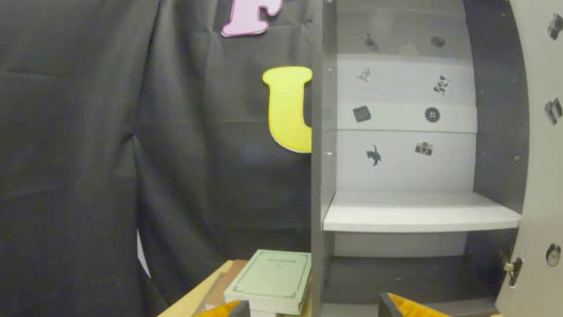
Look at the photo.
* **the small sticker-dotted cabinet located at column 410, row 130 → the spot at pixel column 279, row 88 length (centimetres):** 45.8
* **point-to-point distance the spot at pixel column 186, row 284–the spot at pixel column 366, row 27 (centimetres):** 117.2
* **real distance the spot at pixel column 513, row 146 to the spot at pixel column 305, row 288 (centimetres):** 56.8
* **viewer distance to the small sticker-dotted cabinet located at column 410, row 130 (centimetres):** 65.5
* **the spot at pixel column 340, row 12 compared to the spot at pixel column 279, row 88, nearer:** spot at pixel column 340, row 12
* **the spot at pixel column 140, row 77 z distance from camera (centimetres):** 97.2
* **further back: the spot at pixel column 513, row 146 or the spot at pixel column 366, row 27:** spot at pixel column 366, row 27
